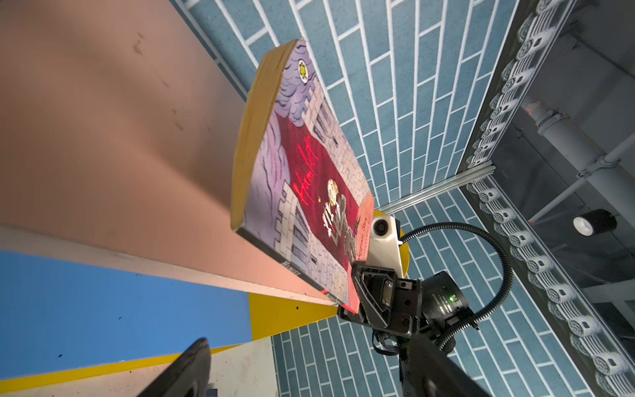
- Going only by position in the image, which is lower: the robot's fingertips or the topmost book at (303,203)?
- The robot's fingertips are lower in the image.
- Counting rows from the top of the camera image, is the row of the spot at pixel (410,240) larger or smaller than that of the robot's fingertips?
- The row number is smaller for the spot at pixel (410,240).
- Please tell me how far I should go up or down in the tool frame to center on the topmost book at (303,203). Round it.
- The gripper should go 3 cm up.
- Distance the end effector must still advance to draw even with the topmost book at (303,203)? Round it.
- Close to 7 cm.
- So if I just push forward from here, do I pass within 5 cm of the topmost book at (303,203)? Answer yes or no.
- Yes.
